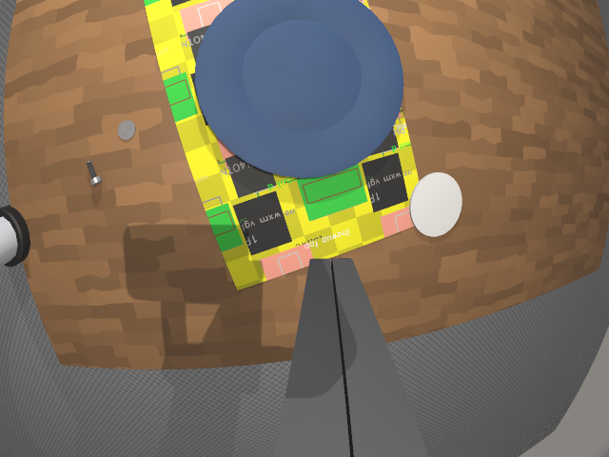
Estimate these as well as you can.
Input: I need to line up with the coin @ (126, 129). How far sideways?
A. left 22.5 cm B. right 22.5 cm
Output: A. left 22.5 cm
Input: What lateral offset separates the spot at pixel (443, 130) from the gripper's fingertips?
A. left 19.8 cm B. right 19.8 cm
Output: B. right 19.8 cm
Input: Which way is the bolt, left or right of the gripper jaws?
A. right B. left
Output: B. left
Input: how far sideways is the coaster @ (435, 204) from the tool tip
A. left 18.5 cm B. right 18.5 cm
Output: B. right 18.5 cm
